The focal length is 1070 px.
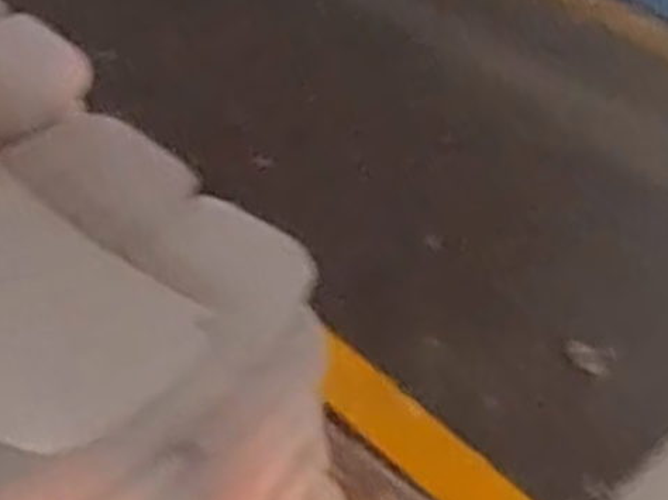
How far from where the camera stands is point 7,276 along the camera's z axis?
3.744 ft

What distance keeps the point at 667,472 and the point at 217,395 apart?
0.458 meters

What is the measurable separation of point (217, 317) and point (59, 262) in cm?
23.0

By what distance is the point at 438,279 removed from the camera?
2.175 metres

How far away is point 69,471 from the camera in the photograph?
94.3 centimetres

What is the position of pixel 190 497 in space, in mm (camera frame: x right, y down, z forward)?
(-149, 258, 1109)

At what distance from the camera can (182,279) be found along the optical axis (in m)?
1.180

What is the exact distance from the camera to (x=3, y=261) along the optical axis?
1.145 metres

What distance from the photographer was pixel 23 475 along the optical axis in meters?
0.932

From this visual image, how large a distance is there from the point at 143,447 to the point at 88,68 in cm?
55.2

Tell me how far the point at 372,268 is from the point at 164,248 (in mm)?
974

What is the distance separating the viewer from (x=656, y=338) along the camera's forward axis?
8.065 ft

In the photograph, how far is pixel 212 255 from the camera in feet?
3.902

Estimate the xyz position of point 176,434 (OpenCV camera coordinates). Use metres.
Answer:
(-0.151, 0.177, 1.023)

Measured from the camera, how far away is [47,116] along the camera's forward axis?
1.325 metres

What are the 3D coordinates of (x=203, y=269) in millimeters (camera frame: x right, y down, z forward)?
(-144, 22, 1175)

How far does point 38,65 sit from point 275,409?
1.806 ft
